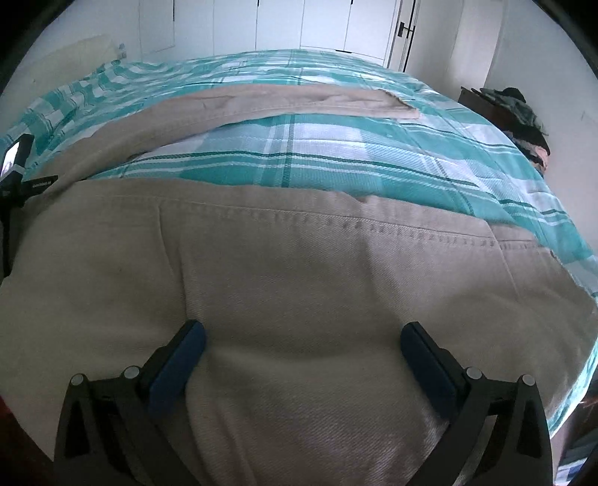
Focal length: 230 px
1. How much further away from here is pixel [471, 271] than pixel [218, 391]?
2.0 inches
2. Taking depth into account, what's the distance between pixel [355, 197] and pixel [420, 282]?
3.0 inches
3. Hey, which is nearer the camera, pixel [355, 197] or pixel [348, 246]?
Pixel [348, 246]
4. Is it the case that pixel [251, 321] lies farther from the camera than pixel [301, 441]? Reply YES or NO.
YES
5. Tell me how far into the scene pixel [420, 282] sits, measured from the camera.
5.0 inches
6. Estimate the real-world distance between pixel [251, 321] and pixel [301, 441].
2.4 inches
